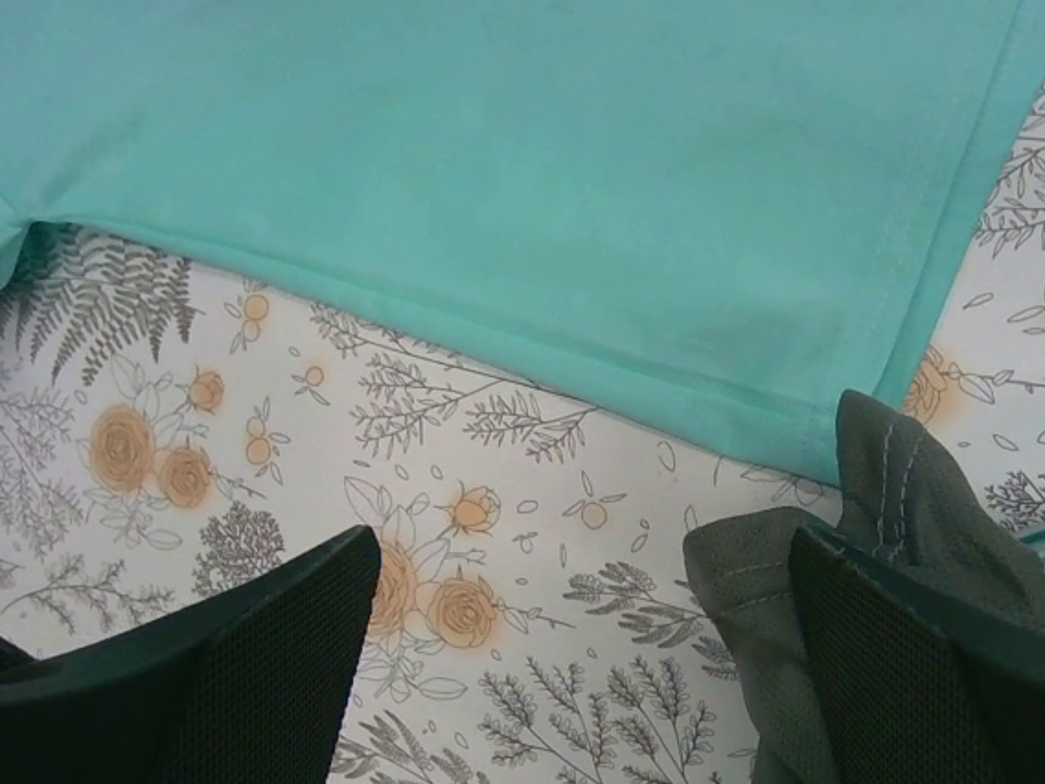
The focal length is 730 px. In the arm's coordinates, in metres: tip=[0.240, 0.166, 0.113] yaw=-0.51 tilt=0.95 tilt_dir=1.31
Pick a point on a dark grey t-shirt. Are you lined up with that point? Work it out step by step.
Dark grey t-shirt: at (758, 586)
Going straight down, the gripper lands at: (685, 517)
Gap right in the picture ≈ 0.032 m
Gap up in the picture ≈ -0.011 m
Picture right, in the arm's axes = (cos(yaw), sin(yaw)) = (cos(-0.51), sin(-0.51)) = (0.873, -0.488)
Picture up, in the arm's axes = (-sin(yaw), cos(yaw)) = (0.488, 0.873)
Move = gap right · picture right + gap up · picture up = 0.032 · (0.873, -0.488) + (-0.011) · (0.488, 0.873) = (0.023, -0.025) m
New position = tip + move = (0.240, 0.166) + (0.023, -0.025) = (0.263, 0.141) m
Distance to move = √(0.023² + (-0.025)²) = 0.034 m
Lined up (within 0.02 m)? 0.034 ≥ 0.02, so no
